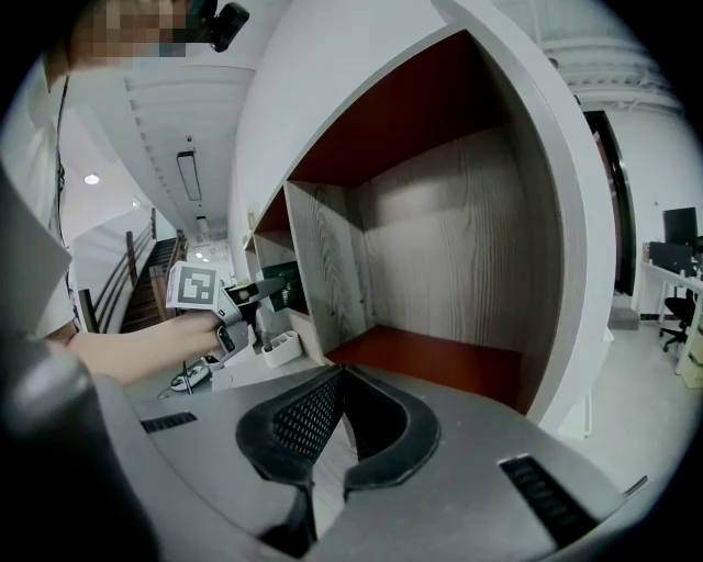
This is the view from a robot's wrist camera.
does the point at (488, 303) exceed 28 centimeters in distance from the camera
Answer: nope
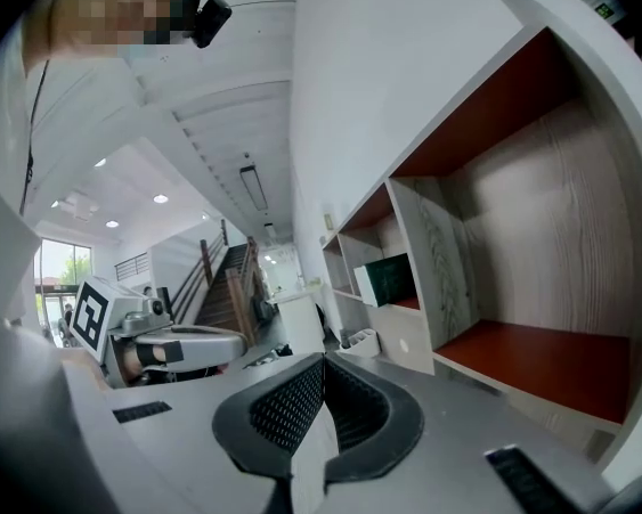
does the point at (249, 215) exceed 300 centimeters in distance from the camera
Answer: yep
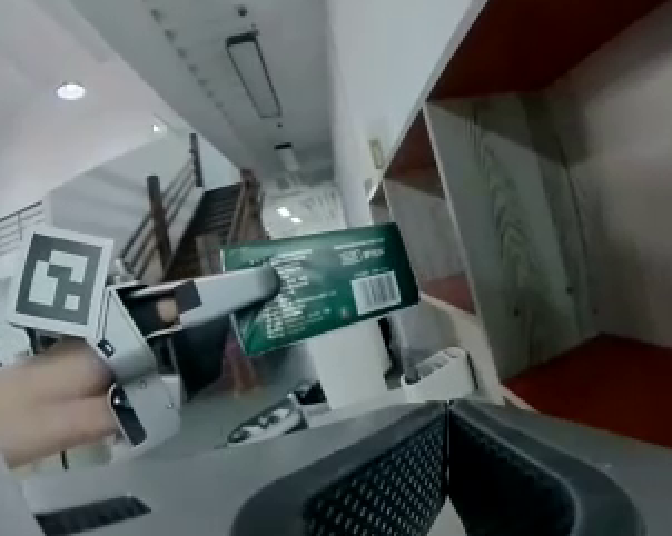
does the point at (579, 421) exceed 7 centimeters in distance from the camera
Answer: yep
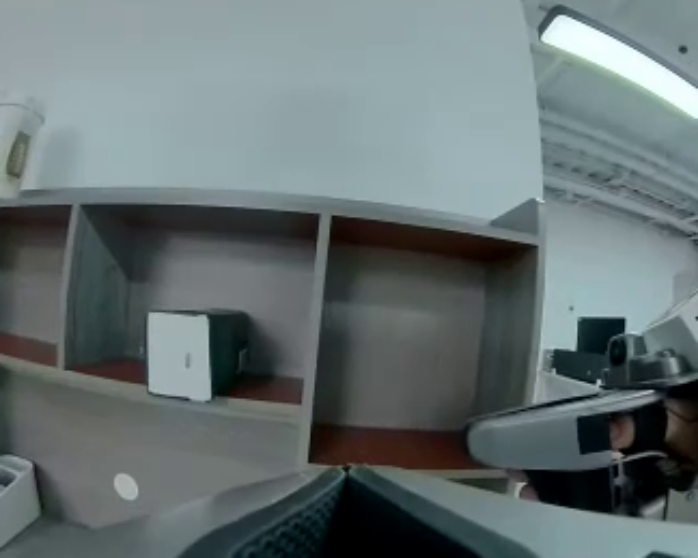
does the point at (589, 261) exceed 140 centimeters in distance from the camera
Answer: yep
